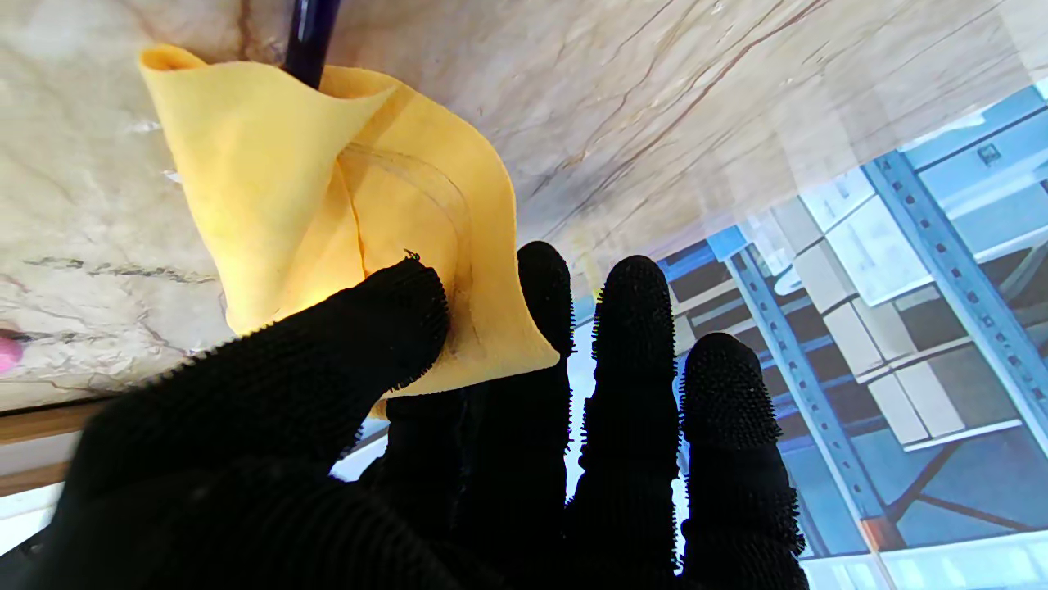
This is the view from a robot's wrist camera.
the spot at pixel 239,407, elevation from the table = 58 mm
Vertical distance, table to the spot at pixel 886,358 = 119 mm
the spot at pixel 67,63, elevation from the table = 0 mm
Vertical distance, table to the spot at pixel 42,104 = 0 mm
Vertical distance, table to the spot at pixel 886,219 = 38 mm
